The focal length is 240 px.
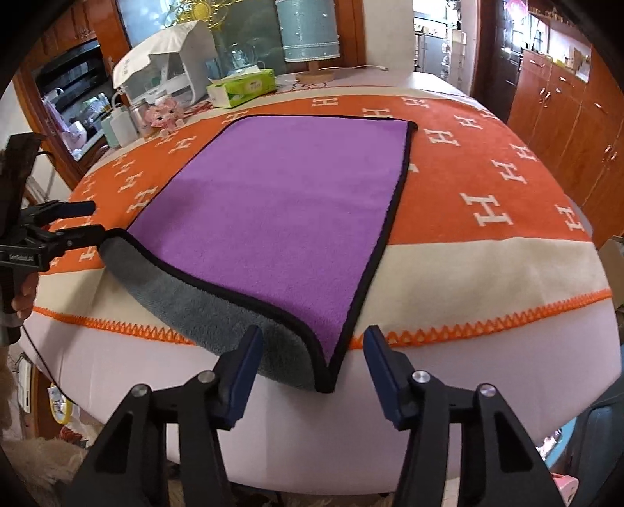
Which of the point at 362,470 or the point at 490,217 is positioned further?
the point at 490,217

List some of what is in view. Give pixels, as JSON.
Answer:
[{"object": "white appliance", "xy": [168, 62]}]

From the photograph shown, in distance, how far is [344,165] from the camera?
0.773 feet

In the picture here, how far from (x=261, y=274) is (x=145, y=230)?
0.174 metres

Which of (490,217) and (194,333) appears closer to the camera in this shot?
(194,333)

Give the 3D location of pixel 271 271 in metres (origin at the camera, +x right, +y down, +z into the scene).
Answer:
(-0.031, 0.002, 0.178)

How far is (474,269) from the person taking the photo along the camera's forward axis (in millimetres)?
160

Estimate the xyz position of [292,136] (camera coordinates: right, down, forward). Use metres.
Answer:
(-0.026, -0.176, 0.284)

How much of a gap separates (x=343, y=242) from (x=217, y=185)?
0.165m

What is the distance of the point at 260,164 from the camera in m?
0.258

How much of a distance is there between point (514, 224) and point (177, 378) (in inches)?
13.26

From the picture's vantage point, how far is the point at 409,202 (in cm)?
20.4

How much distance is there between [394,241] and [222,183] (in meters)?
0.197

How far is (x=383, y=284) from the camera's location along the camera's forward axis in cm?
16.6

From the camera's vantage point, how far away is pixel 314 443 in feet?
0.382

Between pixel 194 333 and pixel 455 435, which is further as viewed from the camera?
pixel 194 333

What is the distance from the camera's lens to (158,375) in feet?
0.482

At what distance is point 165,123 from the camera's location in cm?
39.3
